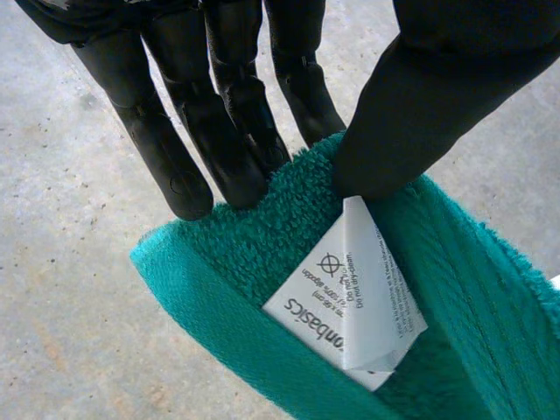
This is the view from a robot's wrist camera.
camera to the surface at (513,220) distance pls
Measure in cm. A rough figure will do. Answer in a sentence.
Relative to the camera, the surface at (513,220) sits at a depth of 94 centimeters.
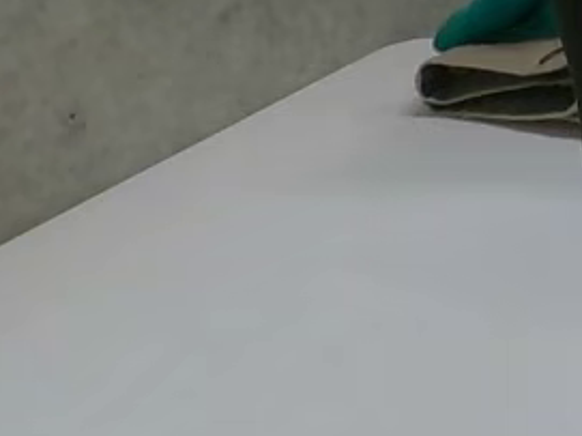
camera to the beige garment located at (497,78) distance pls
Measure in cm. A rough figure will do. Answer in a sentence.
Relative to the camera, the beige garment located at (497,78) sits at a depth of 66 centimeters.
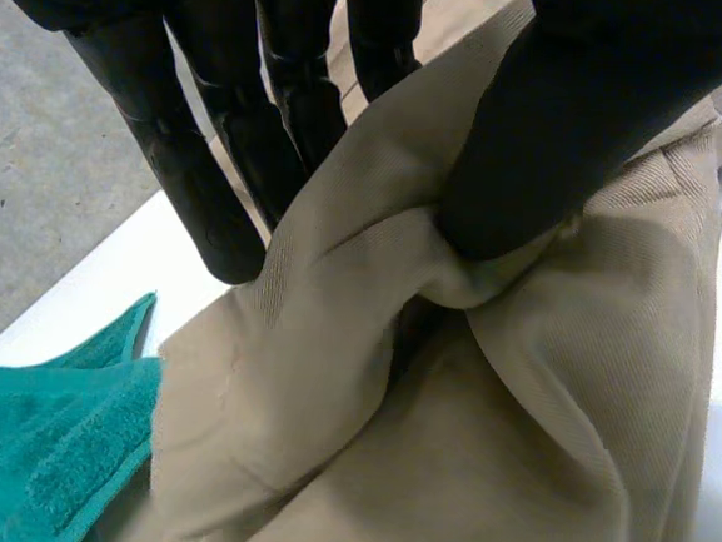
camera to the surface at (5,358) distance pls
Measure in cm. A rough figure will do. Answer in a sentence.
Relative to the camera, the surface at (5,358) sits at a depth of 47 centimeters.
